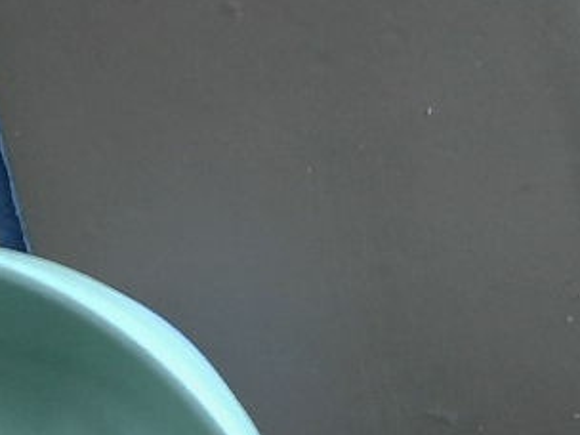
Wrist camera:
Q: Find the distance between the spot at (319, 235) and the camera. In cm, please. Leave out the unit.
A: 24.7
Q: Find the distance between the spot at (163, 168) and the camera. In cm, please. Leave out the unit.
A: 24.8
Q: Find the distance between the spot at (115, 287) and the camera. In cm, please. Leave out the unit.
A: 25.5
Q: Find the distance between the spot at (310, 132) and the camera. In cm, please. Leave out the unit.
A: 24.3
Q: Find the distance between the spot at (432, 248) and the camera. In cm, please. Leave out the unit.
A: 24.4
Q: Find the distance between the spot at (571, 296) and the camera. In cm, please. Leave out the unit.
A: 24.3
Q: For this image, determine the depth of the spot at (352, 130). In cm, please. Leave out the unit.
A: 24.1
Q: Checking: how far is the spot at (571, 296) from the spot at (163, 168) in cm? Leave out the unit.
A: 11.6
